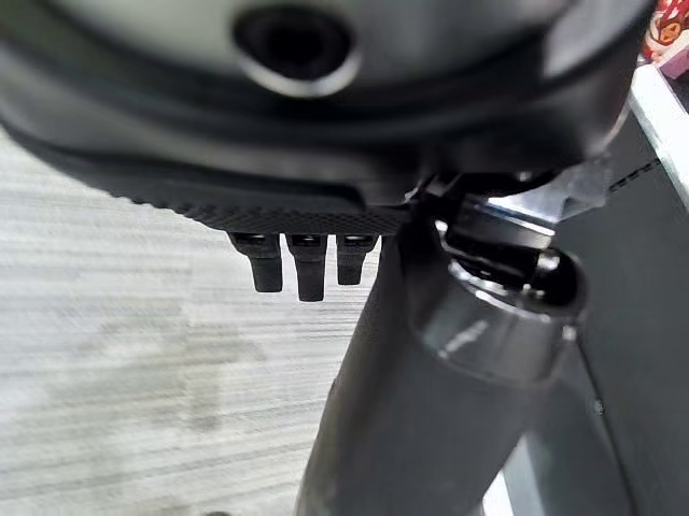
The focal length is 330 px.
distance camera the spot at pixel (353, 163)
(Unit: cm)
Maybe 5.6 centimeters.

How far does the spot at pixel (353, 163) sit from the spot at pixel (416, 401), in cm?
5.1 centimeters

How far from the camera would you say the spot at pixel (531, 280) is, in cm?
Estimated at 6.9 centimeters.

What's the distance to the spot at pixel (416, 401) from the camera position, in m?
I'd estimate 0.072 meters.

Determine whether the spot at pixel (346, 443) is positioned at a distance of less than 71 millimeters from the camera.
Nope

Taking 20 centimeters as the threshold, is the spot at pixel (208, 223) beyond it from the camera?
Nope

